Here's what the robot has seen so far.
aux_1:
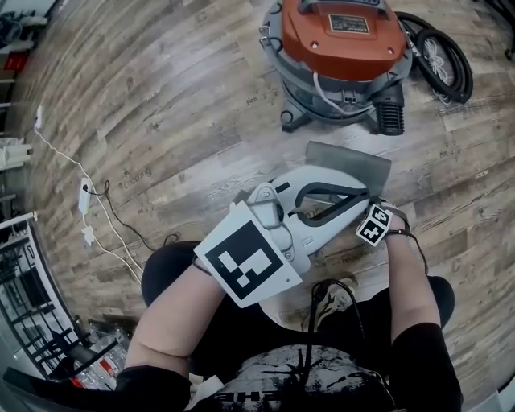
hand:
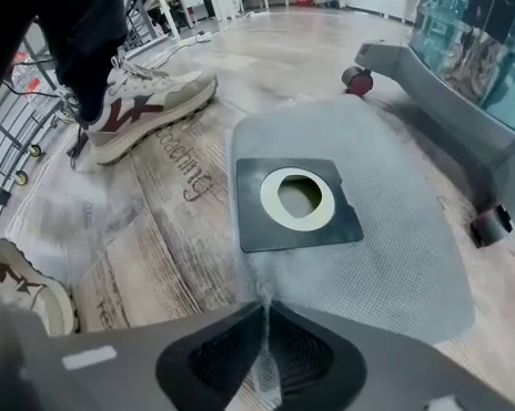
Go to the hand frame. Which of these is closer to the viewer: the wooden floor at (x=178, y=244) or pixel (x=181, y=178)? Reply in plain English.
The wooden floor at (x=178, y=244) is closer to the camera.
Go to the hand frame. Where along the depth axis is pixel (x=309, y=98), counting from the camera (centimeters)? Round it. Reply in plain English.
Roughly 26 cm.
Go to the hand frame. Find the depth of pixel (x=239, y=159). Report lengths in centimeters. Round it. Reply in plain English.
About 19 cm from the camera.
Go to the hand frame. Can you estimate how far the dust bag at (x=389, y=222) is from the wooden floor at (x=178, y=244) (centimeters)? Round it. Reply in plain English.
Roughly 22 cm in a straight line.
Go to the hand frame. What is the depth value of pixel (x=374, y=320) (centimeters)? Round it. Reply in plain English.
Its depth is about 11 cm.
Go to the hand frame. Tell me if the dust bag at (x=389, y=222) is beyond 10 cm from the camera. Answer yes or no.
yes
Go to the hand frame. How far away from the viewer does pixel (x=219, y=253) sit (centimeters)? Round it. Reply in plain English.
Approximately 16 cm.
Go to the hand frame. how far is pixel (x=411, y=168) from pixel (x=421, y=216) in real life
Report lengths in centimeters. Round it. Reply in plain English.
I get 6 cm.
